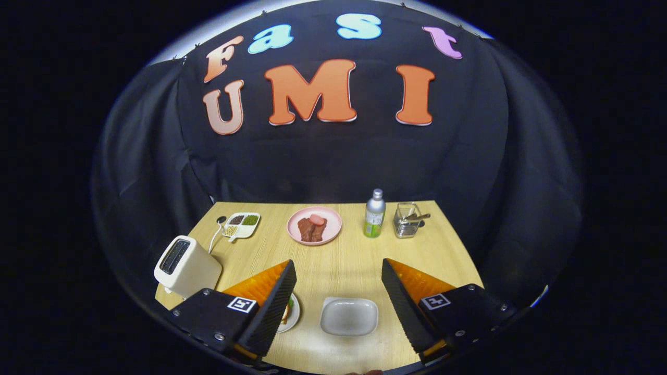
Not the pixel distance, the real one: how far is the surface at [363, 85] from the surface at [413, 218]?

587mm

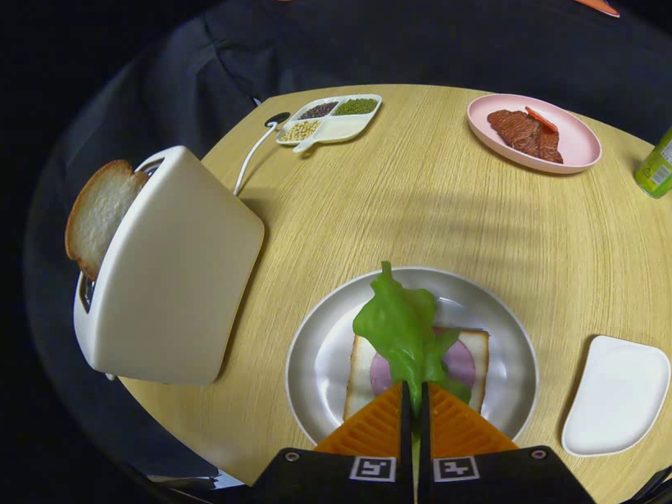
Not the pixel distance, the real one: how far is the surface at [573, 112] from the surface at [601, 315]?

488mm

